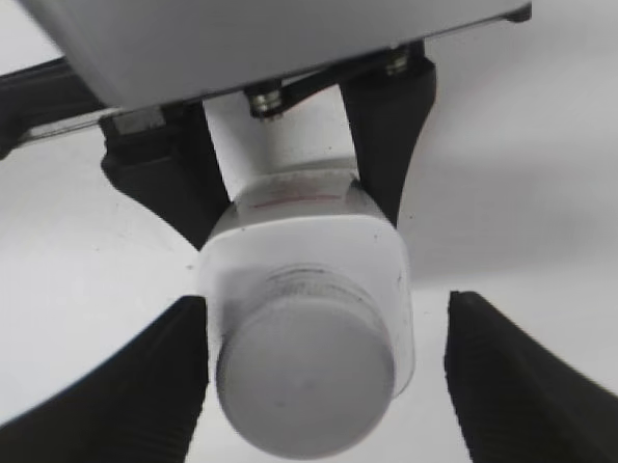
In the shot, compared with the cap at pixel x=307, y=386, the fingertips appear higher.
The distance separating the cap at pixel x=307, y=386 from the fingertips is 0.017 m.
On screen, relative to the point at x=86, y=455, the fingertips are higher.
